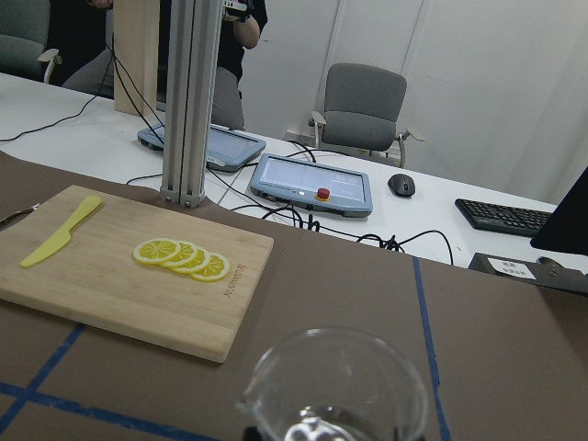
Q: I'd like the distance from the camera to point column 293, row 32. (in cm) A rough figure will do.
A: 235 centimeters
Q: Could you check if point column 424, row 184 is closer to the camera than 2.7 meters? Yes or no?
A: yes
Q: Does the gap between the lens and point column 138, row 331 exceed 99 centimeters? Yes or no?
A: no
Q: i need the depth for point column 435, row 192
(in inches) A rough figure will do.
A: 49 inches
